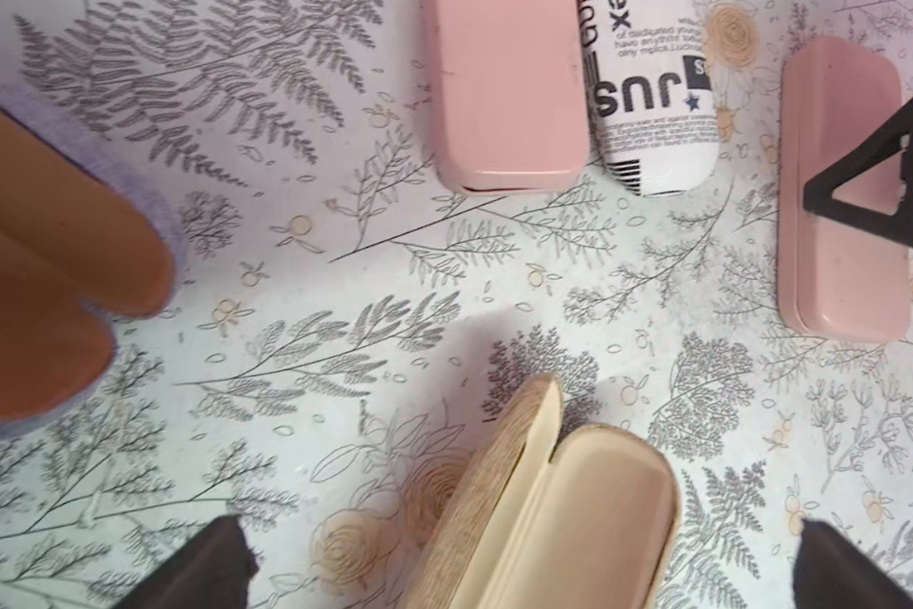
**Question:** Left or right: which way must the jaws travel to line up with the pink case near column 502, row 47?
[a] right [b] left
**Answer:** b

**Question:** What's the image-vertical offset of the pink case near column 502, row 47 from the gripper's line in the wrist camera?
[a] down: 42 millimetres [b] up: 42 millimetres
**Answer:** b

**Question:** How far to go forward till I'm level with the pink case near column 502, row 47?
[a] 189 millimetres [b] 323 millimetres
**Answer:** a

